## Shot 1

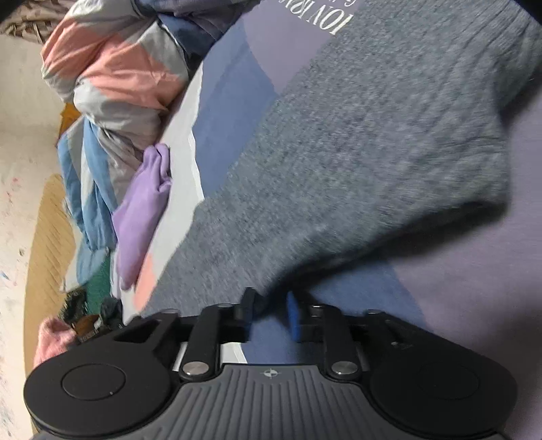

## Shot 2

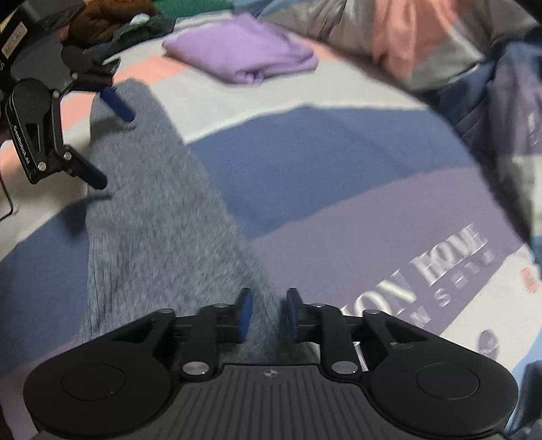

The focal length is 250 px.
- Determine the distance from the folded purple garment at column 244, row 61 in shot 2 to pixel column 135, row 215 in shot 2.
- My estimate is 267 millimetres.
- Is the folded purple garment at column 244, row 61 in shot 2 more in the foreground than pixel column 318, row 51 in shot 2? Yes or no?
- yes
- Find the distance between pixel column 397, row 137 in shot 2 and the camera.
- About 282 millimetres.
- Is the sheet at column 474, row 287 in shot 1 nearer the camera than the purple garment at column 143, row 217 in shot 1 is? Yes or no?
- yes
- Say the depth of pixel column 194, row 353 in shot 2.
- 62 millimetres, roughly.
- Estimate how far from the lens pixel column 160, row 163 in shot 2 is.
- Estimated at 219 millimetres.
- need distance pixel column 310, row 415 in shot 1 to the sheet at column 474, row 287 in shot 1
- Close to 92 millimetres.
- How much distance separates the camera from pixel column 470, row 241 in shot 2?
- Somewhere near 210 millimetres.
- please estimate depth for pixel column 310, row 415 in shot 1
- Its depth is about 41 millimetres.
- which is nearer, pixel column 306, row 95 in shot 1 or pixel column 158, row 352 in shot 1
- Pretty sure it's pixel column 158, row 352 in shot 1.
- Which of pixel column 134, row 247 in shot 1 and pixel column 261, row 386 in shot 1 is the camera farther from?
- Pixel column 134, row 247 in shot 1 is more distant.
